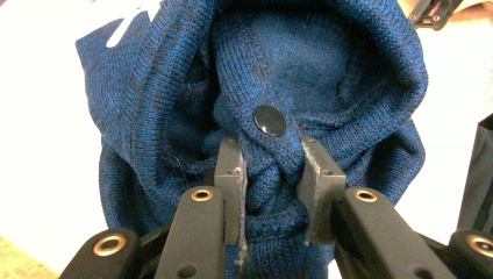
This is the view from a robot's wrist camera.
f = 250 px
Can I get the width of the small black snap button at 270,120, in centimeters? approximately 1.3 centimeters
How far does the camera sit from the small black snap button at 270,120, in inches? approximately 3.6 inches
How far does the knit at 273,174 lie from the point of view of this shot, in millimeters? approximately 92 millimeters
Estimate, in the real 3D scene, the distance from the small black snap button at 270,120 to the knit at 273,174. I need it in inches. approximately 0.8 inches
